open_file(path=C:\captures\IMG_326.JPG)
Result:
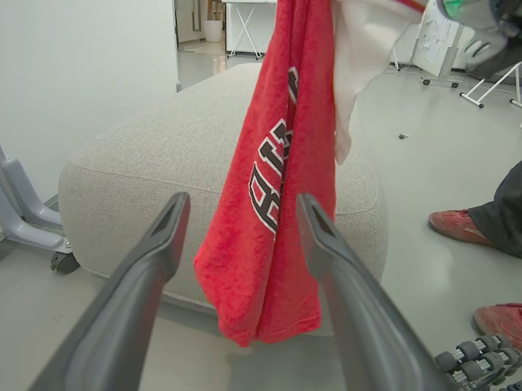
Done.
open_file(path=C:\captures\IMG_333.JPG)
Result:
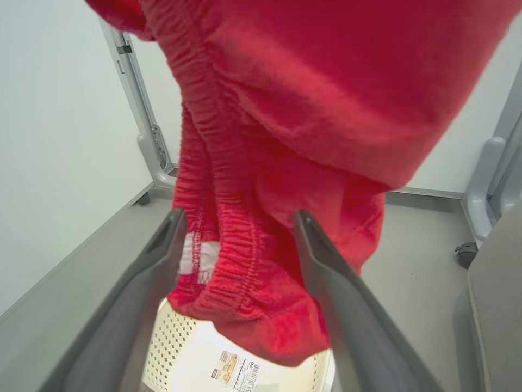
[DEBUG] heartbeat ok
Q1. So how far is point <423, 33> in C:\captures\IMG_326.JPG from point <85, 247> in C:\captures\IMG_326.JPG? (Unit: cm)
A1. ~368.9cm

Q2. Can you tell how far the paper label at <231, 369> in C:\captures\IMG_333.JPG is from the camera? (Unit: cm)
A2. ~48.9cm

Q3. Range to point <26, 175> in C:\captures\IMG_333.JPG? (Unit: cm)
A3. ~52.3cm

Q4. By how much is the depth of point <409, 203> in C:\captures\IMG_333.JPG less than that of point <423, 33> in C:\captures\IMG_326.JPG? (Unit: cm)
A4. 205.4cm

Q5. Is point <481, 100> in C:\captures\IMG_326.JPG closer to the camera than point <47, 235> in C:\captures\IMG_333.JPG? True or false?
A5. False

